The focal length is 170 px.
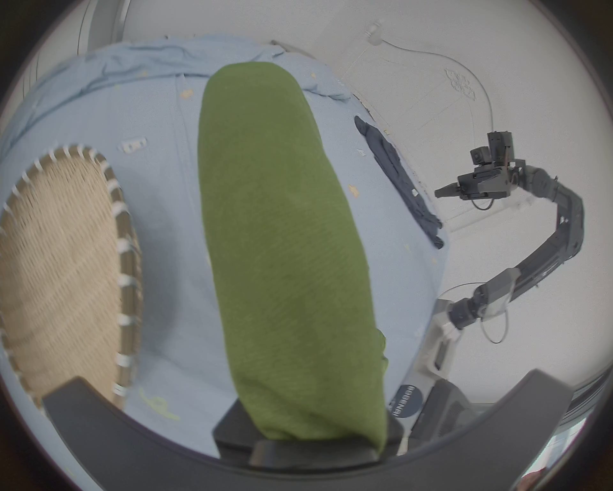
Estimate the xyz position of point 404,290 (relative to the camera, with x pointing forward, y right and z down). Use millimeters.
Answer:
(367, 242, 110)

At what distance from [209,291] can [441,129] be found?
46.11 inches

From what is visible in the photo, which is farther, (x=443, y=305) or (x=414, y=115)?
(x=414, y=115)

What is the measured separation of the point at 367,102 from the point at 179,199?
1.24 meters

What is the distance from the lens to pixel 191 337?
0.466 feet

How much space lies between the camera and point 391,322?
11.96 inches

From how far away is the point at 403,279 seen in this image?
38.0cm

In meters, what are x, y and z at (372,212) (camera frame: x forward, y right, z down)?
(0.402, 0.169, -0.085)

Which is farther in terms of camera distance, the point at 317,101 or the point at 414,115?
the point at 414,115

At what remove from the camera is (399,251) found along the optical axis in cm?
41.2

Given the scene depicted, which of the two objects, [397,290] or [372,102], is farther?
[372,102]

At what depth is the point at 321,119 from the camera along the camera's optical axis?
1.515 ft

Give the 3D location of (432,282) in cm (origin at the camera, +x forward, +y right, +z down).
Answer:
(47.7, 43.4, 12.6)

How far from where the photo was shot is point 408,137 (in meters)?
0.77

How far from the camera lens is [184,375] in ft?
0.40

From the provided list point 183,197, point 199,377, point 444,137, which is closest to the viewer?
point 199,377

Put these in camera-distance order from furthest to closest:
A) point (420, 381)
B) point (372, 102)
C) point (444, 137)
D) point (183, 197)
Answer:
point (372, 102), point (444, 137), point (420, 381), point (183, 197)

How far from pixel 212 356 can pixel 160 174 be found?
24.6 centimetres

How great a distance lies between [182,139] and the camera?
0.20 meters

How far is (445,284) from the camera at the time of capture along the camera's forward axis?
0.53 meters

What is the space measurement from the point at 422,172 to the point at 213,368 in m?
1.17

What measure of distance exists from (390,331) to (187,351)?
0.35 m

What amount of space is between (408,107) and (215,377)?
1.30m
